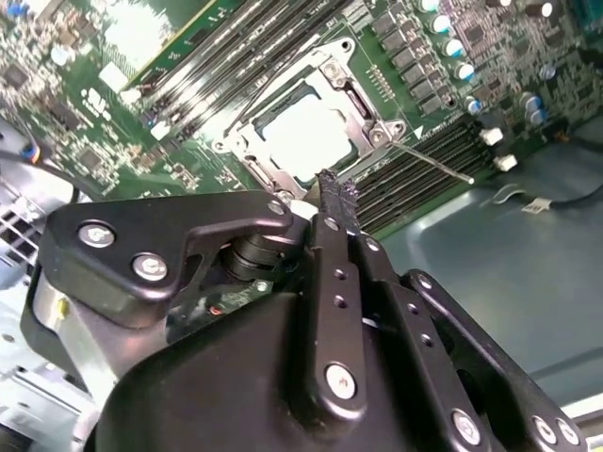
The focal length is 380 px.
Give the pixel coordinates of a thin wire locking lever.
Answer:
(432, 160)

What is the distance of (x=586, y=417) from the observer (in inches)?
4.74

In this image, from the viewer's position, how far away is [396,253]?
9.67 inches

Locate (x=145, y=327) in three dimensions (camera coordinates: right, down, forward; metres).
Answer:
(-0.029, 0.019, 0.070)

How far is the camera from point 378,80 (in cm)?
20.9

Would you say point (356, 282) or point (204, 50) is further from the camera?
point (204, 50)

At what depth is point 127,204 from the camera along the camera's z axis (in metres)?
0.08

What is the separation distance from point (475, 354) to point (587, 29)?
0.19 meters

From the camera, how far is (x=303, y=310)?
8.0 centimetres

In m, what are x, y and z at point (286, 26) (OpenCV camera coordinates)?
(-0.007, -0.103, 0.195)

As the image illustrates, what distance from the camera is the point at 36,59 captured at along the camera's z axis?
209 millimetres

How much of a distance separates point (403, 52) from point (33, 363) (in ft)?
0.91

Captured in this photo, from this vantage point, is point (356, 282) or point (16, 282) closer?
point (356, 282)

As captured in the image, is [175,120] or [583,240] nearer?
[583,240]

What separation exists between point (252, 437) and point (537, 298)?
0.16 meters

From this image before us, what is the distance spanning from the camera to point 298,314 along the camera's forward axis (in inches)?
3.21

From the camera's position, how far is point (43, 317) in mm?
74

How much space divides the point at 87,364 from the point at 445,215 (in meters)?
0.23
